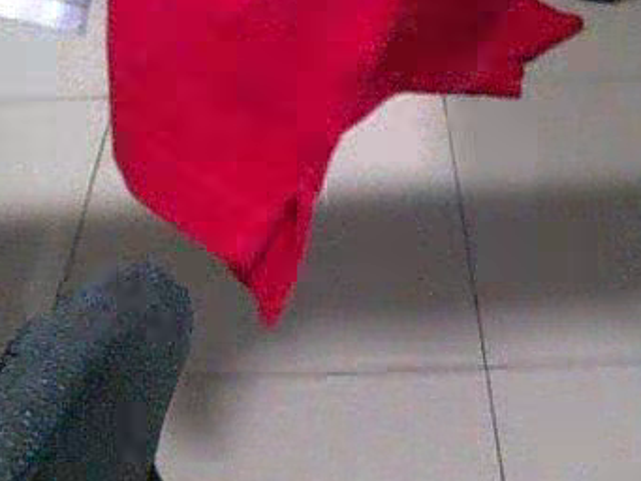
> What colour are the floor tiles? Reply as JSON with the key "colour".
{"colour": "light grey"}
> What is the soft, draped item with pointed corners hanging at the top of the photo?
A piece of cloth
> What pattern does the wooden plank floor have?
The floor is tiled, not wooden planks.
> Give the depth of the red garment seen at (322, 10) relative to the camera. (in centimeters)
22.6 cm
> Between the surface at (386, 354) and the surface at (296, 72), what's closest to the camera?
the surface at (296, 72)
